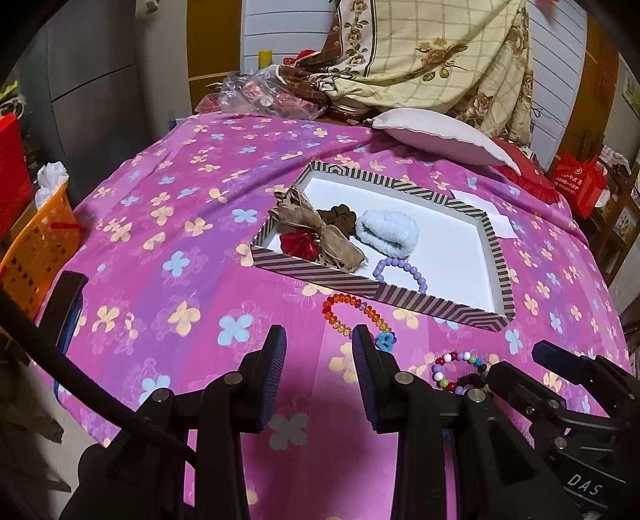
**What's the distance from my viewpoint to the point at x=322, y=467? Answer in inches.**
6.3 inches

**The point at x=332, y=451 — depth? Answer in inches.**
6.7 inches

**Which one's nearer, the point at x=133, y=396 or the point at x=375, y=242?**
the point at x=133, y=396

**What distance separates the point at x=475, y=124 from the camera? Answer in inches.**
30.6 inches

